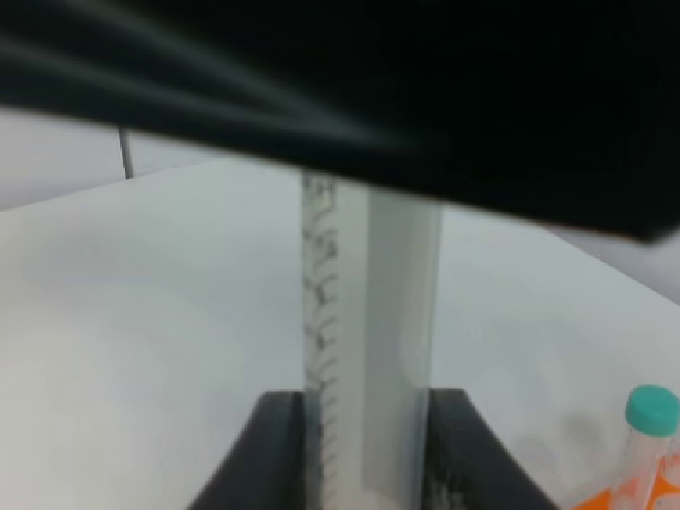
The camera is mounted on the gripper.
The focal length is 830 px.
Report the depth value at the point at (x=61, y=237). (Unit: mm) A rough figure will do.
About 643 mm.

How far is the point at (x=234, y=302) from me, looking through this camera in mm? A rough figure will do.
About 580 mm.

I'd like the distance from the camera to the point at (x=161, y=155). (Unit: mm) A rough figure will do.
About 735 mm.

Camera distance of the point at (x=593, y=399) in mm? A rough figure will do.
About 514 mm.

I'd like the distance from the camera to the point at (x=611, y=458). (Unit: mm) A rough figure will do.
About 473 mm.

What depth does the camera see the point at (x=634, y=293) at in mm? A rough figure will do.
About 611 mm.

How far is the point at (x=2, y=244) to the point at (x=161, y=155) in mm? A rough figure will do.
About 164 mm.

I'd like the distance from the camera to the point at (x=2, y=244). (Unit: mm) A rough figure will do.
About 630 mm.

